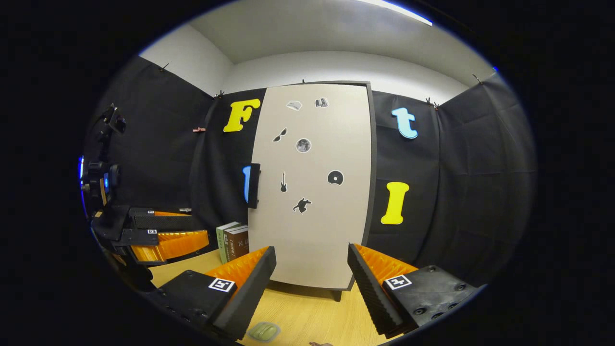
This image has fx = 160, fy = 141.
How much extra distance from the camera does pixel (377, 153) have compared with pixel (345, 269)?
46.9 centimeters
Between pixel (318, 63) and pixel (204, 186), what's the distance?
144.3 centimeters
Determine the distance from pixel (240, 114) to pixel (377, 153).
93.4 centimeters
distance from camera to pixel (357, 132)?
38.6 centimeters
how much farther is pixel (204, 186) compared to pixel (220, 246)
34.0 centimeters
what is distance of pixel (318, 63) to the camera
100.3 centimeters
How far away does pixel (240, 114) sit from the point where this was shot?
90.4 centimeters
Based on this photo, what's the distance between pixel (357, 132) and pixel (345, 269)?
43.9 centimeters
